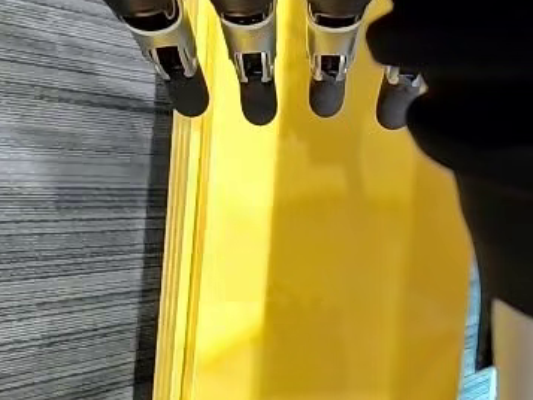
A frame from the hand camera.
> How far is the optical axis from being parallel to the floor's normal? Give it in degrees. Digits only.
35
